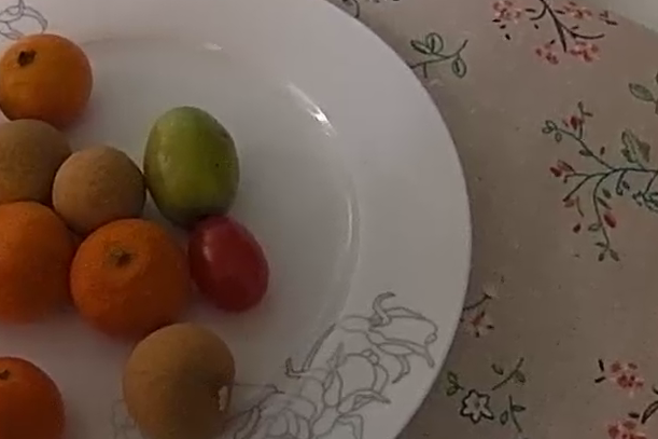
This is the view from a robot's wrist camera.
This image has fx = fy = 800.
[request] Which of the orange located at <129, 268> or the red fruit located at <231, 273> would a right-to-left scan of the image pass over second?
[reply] the orange
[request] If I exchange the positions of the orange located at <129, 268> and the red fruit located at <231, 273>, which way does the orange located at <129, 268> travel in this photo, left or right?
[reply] right
